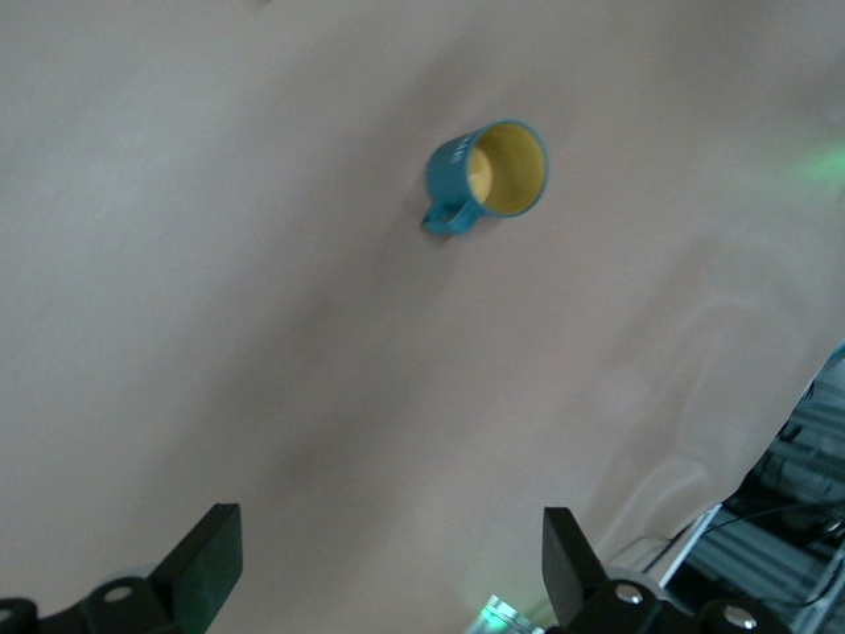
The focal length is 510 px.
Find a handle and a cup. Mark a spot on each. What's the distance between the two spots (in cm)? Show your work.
Handle: pixel (441, 221), depth: about 48.2 cm
Cup: pixel (491, 171), depth: about 51.5 cm
Gap in the image plane: about 7.7 cm
Depth gap = 51.5 - 48.2 = 3.3 cm
Distance = sqrt(gap in the image plane^2 + depth gap^2) = sqrt(7.7^2 + 3.3^2) = 8.4 cm
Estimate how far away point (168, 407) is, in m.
0.45
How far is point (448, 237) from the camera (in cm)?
52.8
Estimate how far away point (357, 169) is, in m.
0.48
